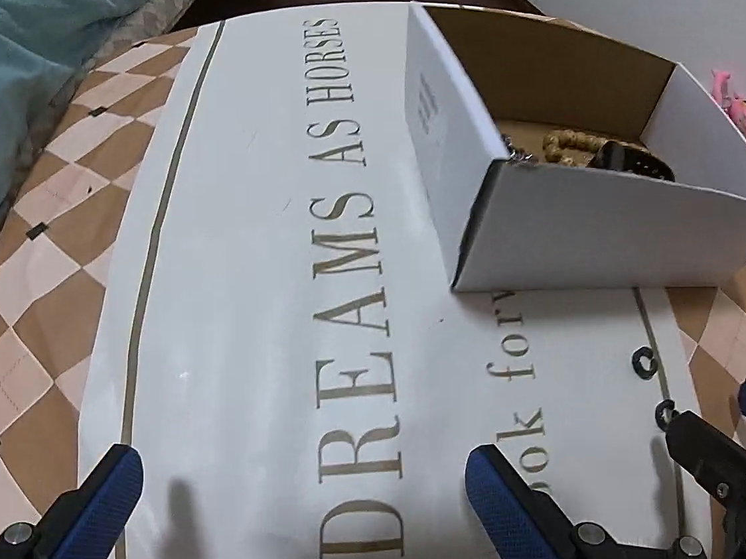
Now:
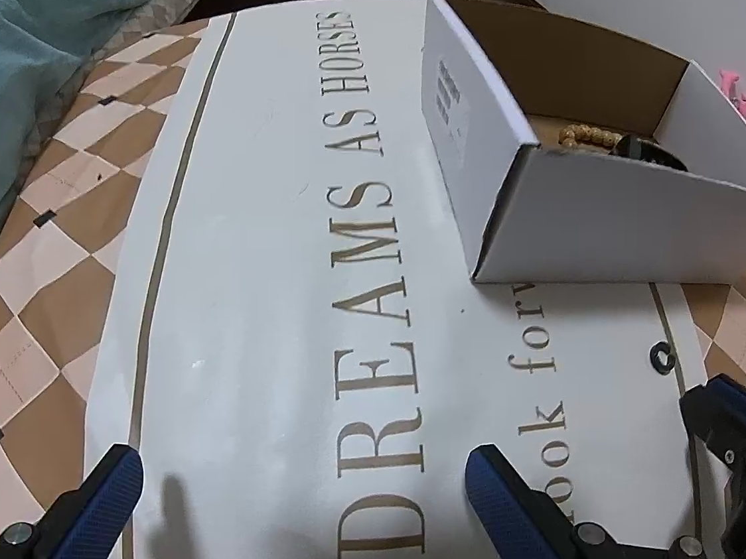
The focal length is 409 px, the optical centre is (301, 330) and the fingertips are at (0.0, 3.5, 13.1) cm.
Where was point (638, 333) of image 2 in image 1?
[620, 338]
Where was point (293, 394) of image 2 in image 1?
[275, 404]
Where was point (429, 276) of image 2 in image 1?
[409, 286]
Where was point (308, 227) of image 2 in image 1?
[291, 240]
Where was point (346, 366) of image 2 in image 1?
[327, 375]
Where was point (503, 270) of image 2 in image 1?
[481, 279]
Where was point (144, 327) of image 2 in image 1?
[133, 339]
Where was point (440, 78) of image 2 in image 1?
[420, 89]
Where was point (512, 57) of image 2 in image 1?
[493, 65]
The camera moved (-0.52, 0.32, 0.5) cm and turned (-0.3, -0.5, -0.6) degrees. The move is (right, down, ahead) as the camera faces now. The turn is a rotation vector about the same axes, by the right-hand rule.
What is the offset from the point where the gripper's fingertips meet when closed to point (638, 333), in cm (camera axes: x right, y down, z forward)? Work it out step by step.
Same point in image 1: (620, 338)
Lens distortion: too large to triangulate
Depth ≈ 12.9 cm
Right of the camera ≈ 14.3 cm
Down from the camera ≈ 0.1 cm
From the fingertips = (right, down, depth) - fingertips = (14.3, 0.1, 12.9) - (0.0, 3.5, 13.1) = (14.3, -3.4, -0.2) cm
Between the fingers? no
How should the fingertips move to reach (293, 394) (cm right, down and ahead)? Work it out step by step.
Same point in image 1: (275, 404)
Lens distortion: small
Corrected for the turn = (275, 404) rotated by (0.3, 0.5, 0.6) degrees = (278, 401)
Disparity in x = 278 - 293 = -15 px
Pixels from centre = 278 - 301 = -23 px
Depth = (focal length * move right - pixels from centre * move ahead) / disparity = (409 * (-0.52) - (-23) * 0.5) / (-15) = (-212.68 - (-11.5)) / (-15) = -201.18 / (-15) = 13.4 cm
Right of the camera = (x - centre x) * depth / focal length = (293 - 301) * 13.4 / 409 = -0.3 cm
Down from the camera = (y - centre y) * depth / focal length = (394 - 330) * 13.4 / 409 = 2.1 cm
From the fingertips = (right, down, depth) - fingertips = (-0.3, 2.1, 13.4) - (0.0, 3.5, 13.1) = (-0.3, -1.4, 0.3) cm
Between the fingers? maybe
